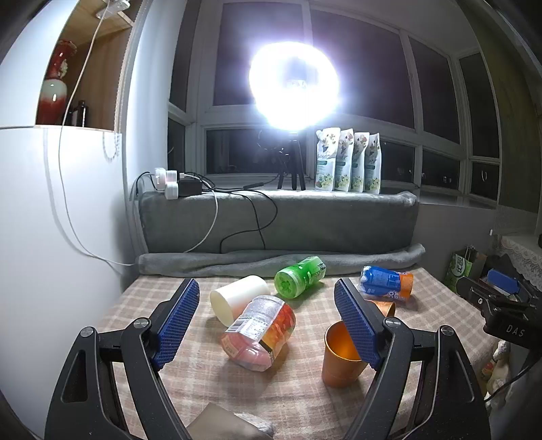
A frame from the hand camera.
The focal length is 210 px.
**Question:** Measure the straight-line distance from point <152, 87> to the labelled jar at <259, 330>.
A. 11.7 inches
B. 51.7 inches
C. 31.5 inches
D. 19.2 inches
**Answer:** C. 31.5 inches

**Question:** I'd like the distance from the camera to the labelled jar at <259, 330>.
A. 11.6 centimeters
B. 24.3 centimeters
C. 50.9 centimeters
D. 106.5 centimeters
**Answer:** B. 24.3 centimeters

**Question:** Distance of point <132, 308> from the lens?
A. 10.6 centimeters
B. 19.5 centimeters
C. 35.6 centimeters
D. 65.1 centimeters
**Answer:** C. 35.6 centimeters

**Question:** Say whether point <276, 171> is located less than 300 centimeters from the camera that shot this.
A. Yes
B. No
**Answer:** A. Yes

